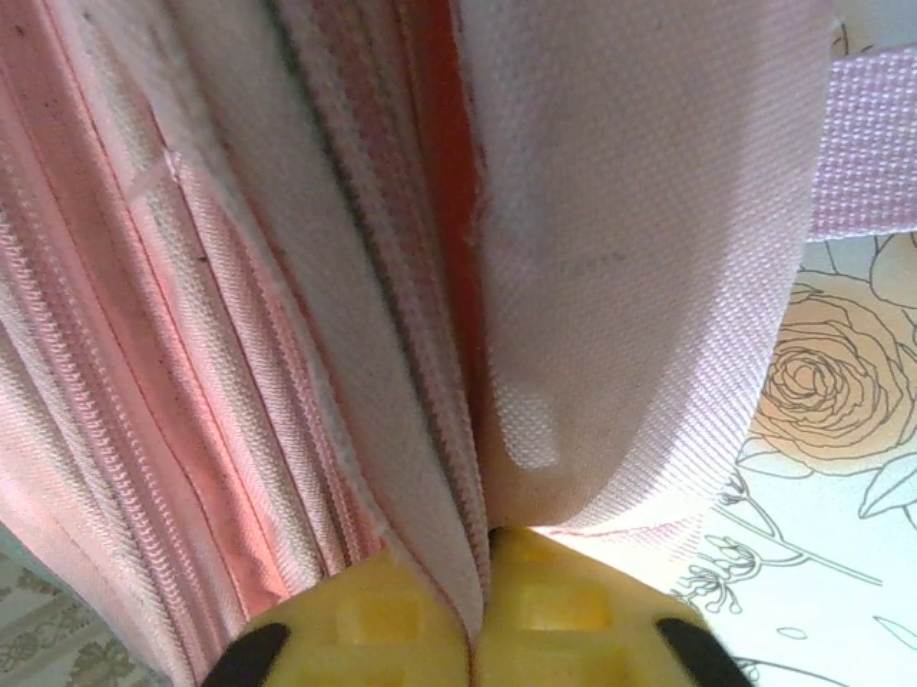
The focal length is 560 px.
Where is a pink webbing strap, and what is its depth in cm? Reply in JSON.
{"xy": [867, 143], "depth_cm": 8.9}
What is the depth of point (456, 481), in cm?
7.9
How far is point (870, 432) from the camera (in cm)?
10.5
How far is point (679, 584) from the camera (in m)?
0.154
